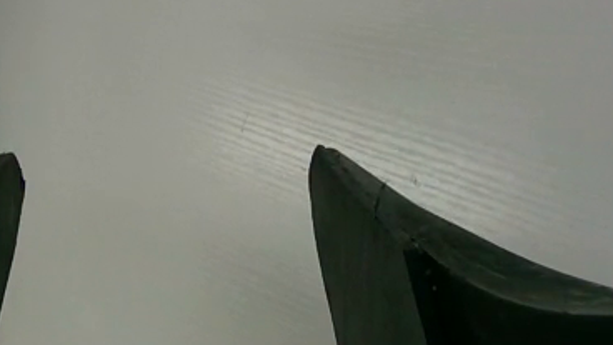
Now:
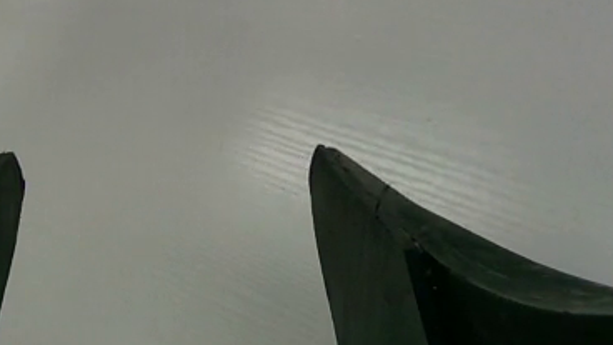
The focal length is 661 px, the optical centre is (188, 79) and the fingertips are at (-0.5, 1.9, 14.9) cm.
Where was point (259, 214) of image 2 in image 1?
[269, 203]
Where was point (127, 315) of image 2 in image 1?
[137, 304]
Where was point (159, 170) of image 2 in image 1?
[173, 157]
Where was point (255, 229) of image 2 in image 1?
[265, 218]
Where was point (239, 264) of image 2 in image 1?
[247, 253]
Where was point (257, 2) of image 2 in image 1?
out of view
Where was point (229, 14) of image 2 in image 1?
[244, 0]
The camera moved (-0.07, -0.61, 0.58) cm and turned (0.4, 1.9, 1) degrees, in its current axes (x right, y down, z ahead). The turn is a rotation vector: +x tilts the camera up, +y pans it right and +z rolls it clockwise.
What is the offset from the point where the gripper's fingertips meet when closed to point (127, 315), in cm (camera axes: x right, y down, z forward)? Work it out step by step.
Same point in image 1: (137, 304)
Lens distortion: too large to triangulate
Estimated depth ≈ 37.8 cm
Right of the camera = (x − centre x) × depth / focal length = (127 − 188) × 37.8 / 661 = -3.5 cm
Down from the camera = (y − centre y) × depth / focal length = (315 − 79) × 37.8 / 661 = 13.5 cm
Offset = (right, down, depth) − fingertips = (-3.5, 13.5, 37.8) − (-0.5, 1.9, 14.9) = (-3.0, 11.6, 22.9) cm
Between the fingers? no
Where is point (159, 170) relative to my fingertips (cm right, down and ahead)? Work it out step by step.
Same point in image 1: (173, 157)
Lens distortion: small
Without the rotation = (173, 157) rotated by (-0.4, -1.9, -1) degrees = (152, 162)
Shift in y = 162 − 170 = -8 px, too small to triangulate
Estimated depth ≈ 39.1 cm
Right of the camera = (x − centre x) × depth / focal length = (159 − 188) × 39.1 / 661 = -1.7 cm
Down from the camera = (y − centre y) × depth / focal length = (170 − 79) × 39.1 / 661 = 5.4 cm
Offset = (right, down, depth) − fingertips = (-1.7, 5.4, 39.1) − (-0.5, 1.9, 14.9) = (-1.2, 3.5, 24.2) cm
Between the fingers? no
